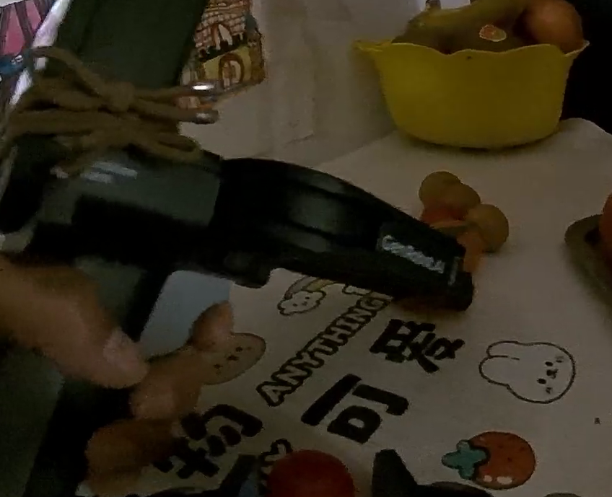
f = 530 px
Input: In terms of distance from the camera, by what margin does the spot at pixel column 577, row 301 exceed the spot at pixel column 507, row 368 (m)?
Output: 0.037
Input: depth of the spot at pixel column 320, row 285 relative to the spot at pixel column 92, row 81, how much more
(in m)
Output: 0.185
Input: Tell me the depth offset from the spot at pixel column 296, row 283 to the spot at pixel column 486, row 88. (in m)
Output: 0.116
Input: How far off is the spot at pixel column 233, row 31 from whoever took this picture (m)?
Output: 0.389
